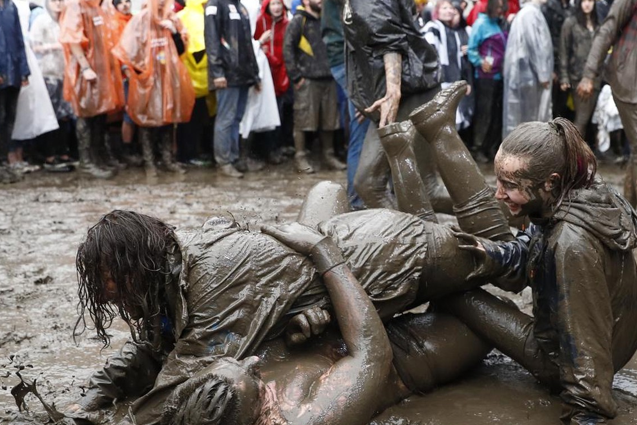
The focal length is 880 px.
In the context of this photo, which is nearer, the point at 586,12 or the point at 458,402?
the point at 458,402

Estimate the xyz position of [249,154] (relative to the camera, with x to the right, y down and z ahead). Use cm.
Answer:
(-86, -72, 1101)

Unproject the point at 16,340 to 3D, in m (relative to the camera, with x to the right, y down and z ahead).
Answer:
(-1.60, 0.68, 4.60)

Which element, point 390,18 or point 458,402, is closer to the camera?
point 458,402

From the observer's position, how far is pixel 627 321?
11.6ft

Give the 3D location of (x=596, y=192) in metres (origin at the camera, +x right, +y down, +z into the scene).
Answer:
(1.05, -0.07, 3.40)

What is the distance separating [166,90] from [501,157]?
7372 mm

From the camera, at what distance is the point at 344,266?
134 inches

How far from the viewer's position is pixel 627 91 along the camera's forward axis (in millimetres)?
6672

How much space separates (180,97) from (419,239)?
7.07 metres

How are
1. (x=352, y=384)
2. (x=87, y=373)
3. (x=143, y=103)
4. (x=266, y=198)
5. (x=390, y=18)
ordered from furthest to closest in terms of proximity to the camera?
(x=143, y=103), (x=266, y=198), (x=390, y=18), (x=87, y=373), (x=352, y=384)

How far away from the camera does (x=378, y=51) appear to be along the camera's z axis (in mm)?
5638

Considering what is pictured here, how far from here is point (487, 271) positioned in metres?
3.82

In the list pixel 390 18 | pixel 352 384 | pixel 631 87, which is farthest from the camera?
pixel 631 87

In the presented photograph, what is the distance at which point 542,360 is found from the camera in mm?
3696

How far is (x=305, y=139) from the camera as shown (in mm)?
11367

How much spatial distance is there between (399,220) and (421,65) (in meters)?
2.16

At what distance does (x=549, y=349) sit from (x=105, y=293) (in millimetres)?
1790

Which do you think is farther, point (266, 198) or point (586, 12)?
point (586, 12)

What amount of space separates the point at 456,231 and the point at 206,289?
48.5 inches

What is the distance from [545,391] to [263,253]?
141 cm

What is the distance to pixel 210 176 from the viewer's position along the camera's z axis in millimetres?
10165

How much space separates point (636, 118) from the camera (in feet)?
22.0
